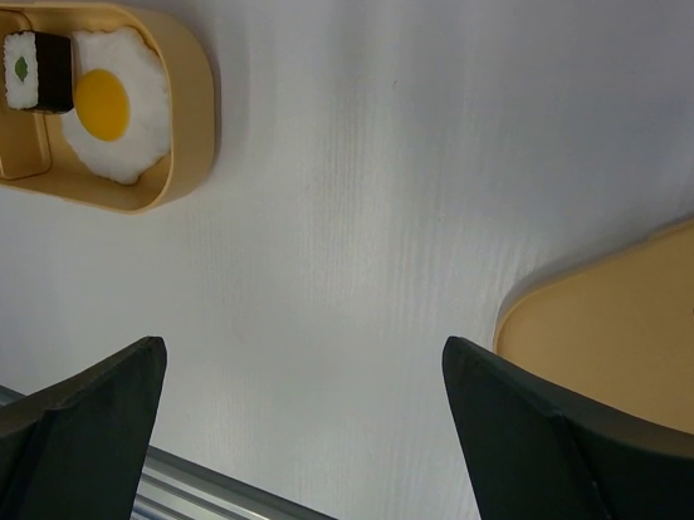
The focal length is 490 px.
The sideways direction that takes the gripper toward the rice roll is left.
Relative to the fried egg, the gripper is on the right.
